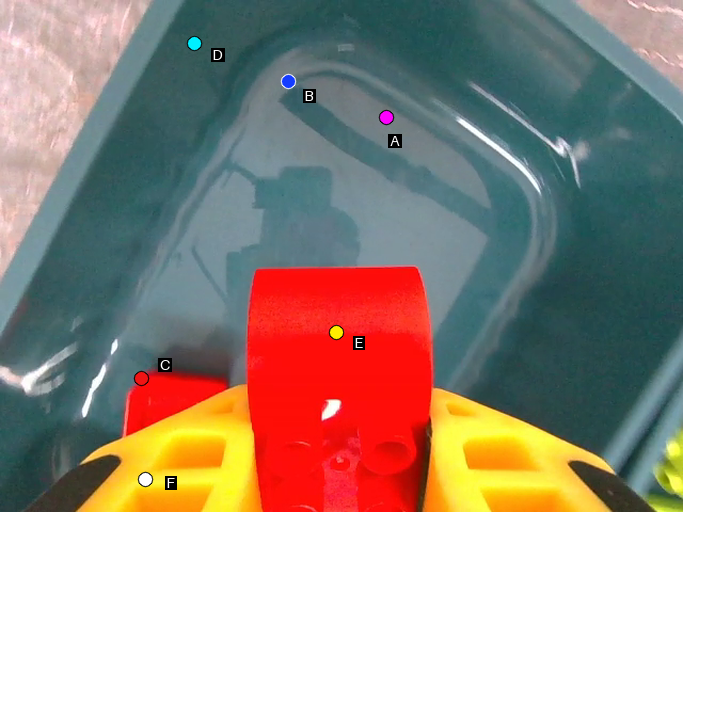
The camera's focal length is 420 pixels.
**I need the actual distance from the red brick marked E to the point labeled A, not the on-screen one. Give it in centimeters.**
11.2 cm.

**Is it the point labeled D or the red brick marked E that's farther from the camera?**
The point labeled D.

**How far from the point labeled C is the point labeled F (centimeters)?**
12.0 cm.

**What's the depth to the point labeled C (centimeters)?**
16.4 cm.

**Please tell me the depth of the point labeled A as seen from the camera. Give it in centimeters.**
15.9 cm.

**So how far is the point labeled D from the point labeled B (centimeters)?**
5.2 cm.

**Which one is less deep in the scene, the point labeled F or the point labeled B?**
The point labeled F.

